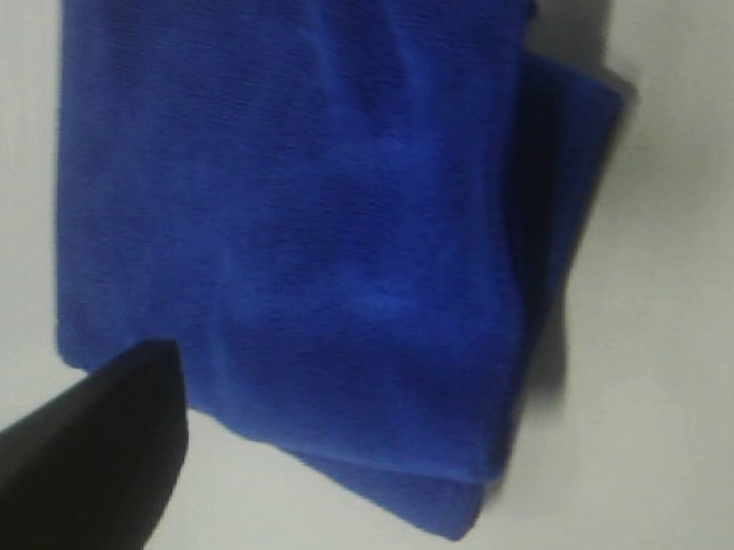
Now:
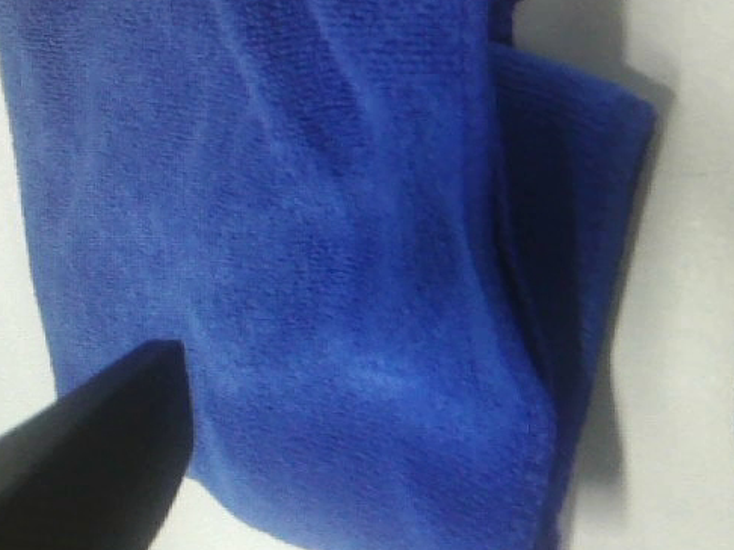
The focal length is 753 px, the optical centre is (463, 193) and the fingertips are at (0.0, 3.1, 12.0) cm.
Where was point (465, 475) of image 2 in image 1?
[447, 370]
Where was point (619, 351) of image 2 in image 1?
[574, 279]
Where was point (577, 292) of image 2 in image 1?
[551, 229]
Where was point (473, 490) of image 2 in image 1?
[453, 380]
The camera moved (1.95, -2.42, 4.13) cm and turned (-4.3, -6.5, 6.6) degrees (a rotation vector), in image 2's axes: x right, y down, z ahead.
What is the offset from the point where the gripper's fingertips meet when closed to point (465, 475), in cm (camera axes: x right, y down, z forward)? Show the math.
Same point in image 1: (447, 370)
Lens distortion: small
Without the rotation = (447, 370) rotated by (4.3, 6.5, -6.6) degrees = (549, 308)
Parallax in y = 308 - 475 = -167 px
Pixels from centre = 308 - 193 = 115 px
Depth = (focal length * move down - pixels from centre * move ahead) / parallax = (753 * (-2.42) - 115 * 4.13) / (-167) = (-1822.26 - 474.95) / (-167) = -2297.21 / (-167) = 13.8 cm
Right of the camera = (x - centre x) * depth / focal length = (465 - 463) * 13.8 / 753 = 0.0 cm
Down from the camera = (y - centre y) * depth / focal length = (475 - 193) * 13.8 / 753 = 5.2 cm
From the fingertips = (right, down, depth) - fingertips = (0.0, 5.2, 13.8) - (0.0, 3.1, 12.0) = (0.0, 2.1, 1.8) cm
Between the fingers? no
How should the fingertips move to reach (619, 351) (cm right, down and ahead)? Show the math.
Same point in image 1: (574, 279)
Lens distortion: small
Without the rotation = (574, 279) rotated by (4.3, 6.5, -6.6) degrees = (668, 205)
Parallax in y = 205 - 351 = -146 px
Pixels from centre = 205 - 193 = 12 px
Depth = (focal length * move down - pixels from centre * move ahead) / parallax = (753 * (-2.42) - 12 * 4.13) / (-146) = (-1822.26 - 49.56) / (-146) = -1871.82 / (-146) = 12.8 cm
Right of the camera = (x - centre x) * depth / focal length = (619 - 463) * 12.8 / 753 = 2.7 cm
Down from the camera = (y - centre y) * depth / focal length = (351 - 193) * 12.8 / 753 = 2.7 cm
From the fingertips = (right, down, depth) - fingertips = (2.7, 2.7, 12.8) - (0.0, 3.1, 12.0) = (2.7, -0.4, 0.8) cm
Between the fingers? maybe
